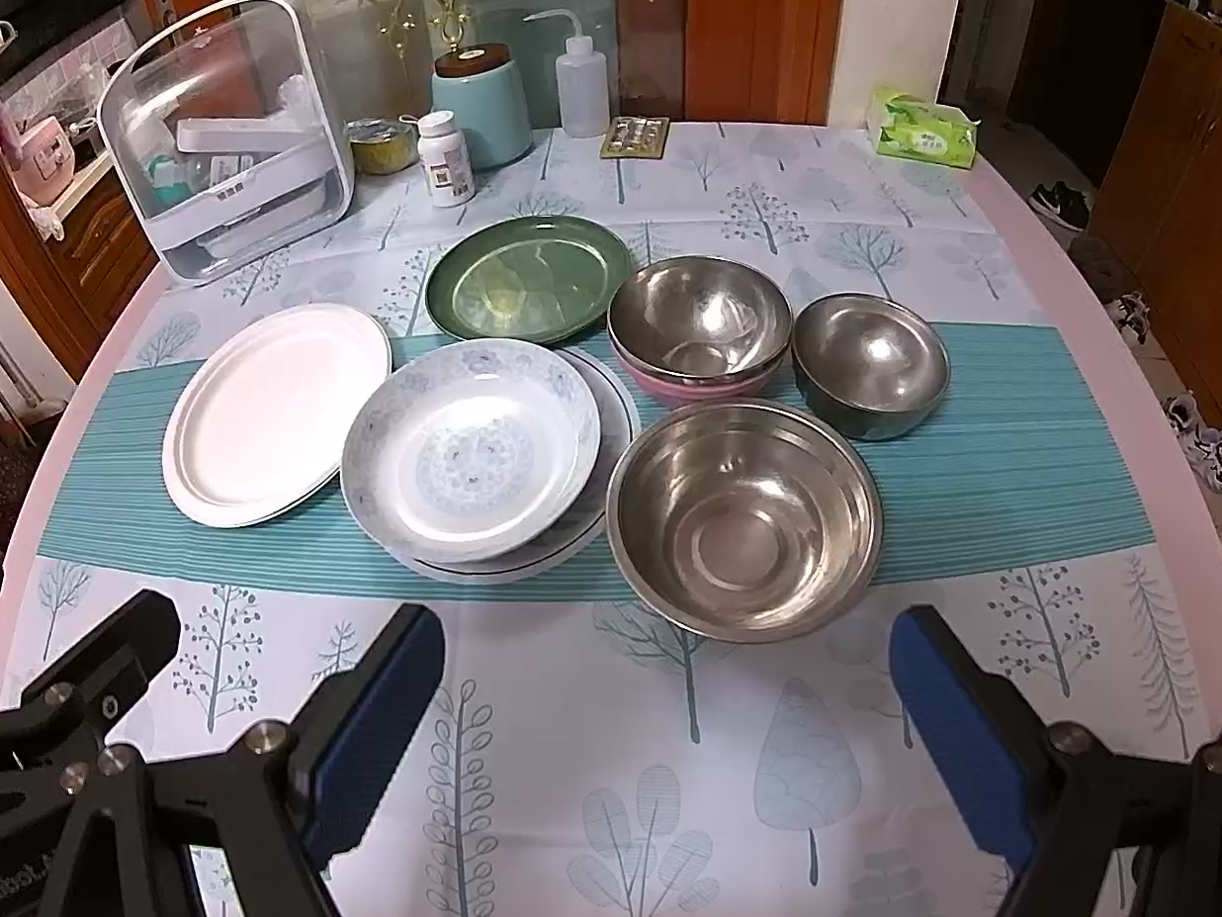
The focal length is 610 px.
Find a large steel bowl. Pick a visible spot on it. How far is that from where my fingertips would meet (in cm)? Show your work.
Where the fingertips would meet: pixel (672, 608), depth ≈ 12.9 cm
Large steel bowl: pixel (744, 518), depth ≈ 37.4 cm
Forward = object depth - fingertip depth = 37.4 - 12.9 = 24.5 cm
Right of the fingertips ≈ 4.8 cm
Down from the fingertips ≈ 1.2 cm
Total distance = √(forward² + right² + down²) = √(24.5² + 4.8² + 1.2²) = 25.0 cm
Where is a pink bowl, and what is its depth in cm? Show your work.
Location: (700, 330)
Opposite edges: (611, 333), (793, 321)
Span in the image = √((793 - 611)² + (333 - 321)²) = 182 px
Physical span ≈ 12.0 cm
Depth = focal length × physical span / span in the image = 610 × 12.0 / 182 = 40.2 cm
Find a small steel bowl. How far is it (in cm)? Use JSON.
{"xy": [870, 365], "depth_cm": 41.0}
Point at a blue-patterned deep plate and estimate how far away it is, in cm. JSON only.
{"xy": [473, 449], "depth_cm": 40.7}
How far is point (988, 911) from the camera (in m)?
0.225
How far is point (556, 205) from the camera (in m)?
0.589
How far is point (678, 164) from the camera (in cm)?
63.6
